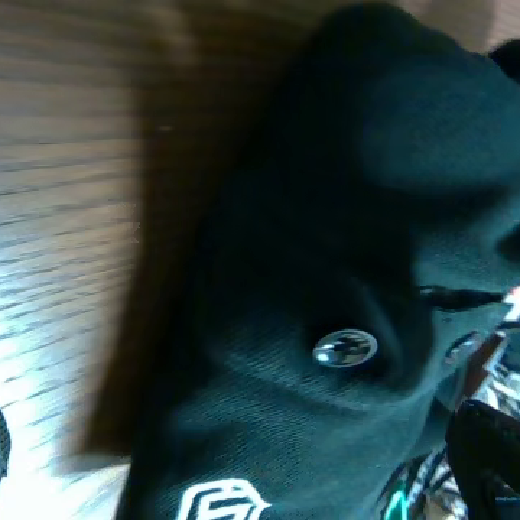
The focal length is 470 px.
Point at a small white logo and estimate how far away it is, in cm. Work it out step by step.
Position in the image: (226, 499)
Edge pixels: (182, 499), (262, 499)
Size in pixels = 262 - 182 = 80 px
True size ≈ 2.0 cm
Depth = focal length * true size / size in pixels = 470 * 2.0 / 80 = 11.8 cm
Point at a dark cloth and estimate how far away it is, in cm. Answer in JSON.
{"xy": [395, 210], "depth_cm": 10.3}
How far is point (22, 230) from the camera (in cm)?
8.5
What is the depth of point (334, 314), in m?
0.104
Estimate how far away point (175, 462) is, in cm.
11.2
